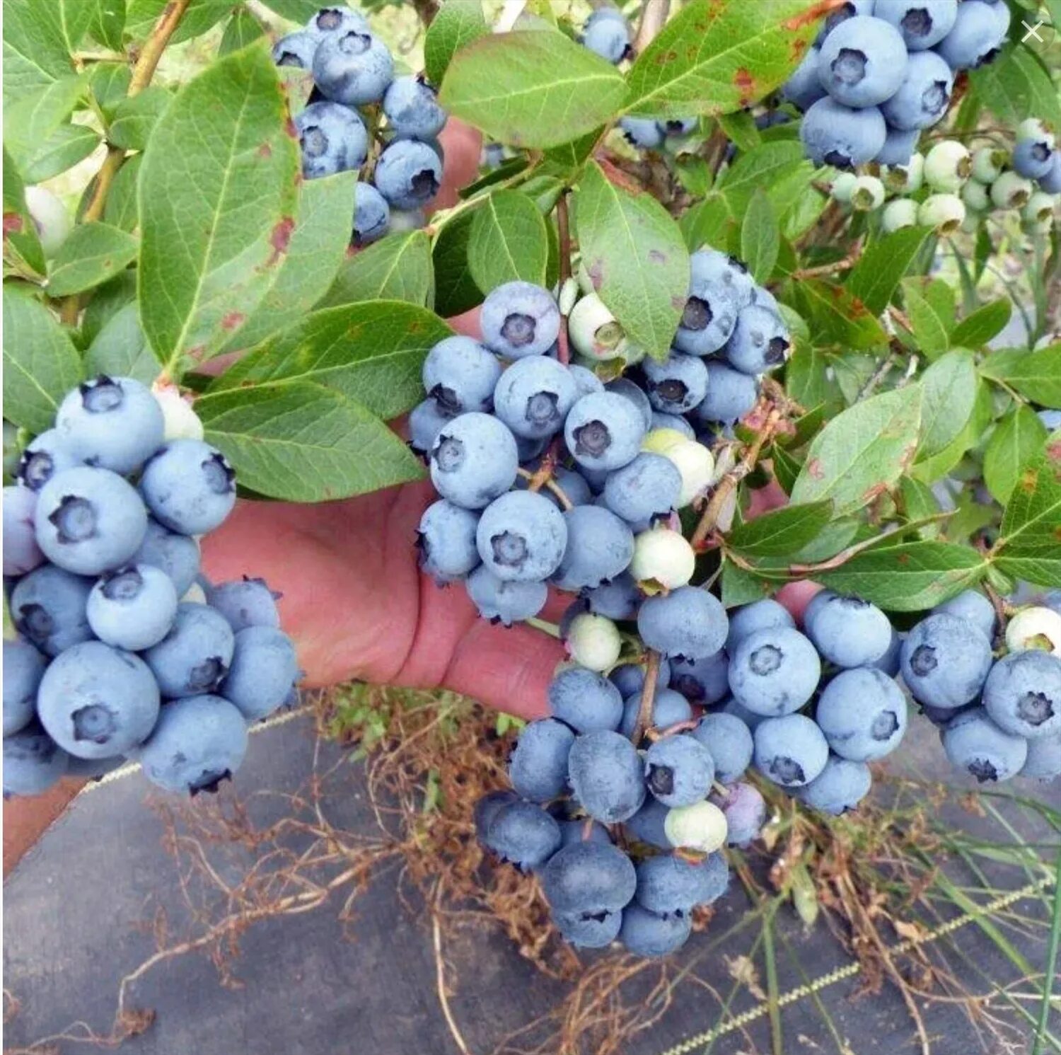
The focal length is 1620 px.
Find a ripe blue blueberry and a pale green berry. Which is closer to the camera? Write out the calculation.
Ripe blue blueberry: at (97, 700), depth ~ 25.5 cm
Pale green berry: at (662, 558), depth ~ 31.8 cm
Compare the depths: 25.5 < 31.8
Closer to the camera: ripe blue blueberry
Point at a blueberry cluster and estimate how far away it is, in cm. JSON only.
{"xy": [692, 758], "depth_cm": 31.8}
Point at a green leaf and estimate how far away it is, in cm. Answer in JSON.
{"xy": [216, 207], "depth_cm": 28.0}
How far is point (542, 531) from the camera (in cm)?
29.7
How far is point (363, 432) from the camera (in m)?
0.305
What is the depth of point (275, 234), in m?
0.281
